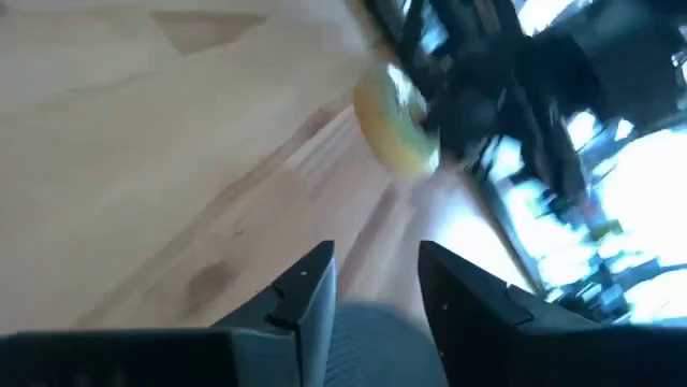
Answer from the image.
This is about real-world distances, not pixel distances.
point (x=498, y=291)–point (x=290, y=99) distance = 26.3 cm
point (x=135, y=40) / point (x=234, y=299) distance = 16.6 cm
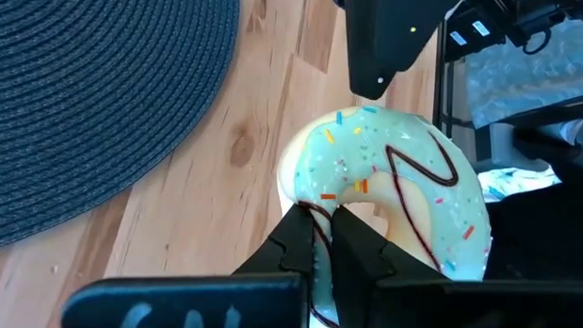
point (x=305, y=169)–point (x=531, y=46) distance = 74.6 cm
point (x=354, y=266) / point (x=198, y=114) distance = 18.1 cm
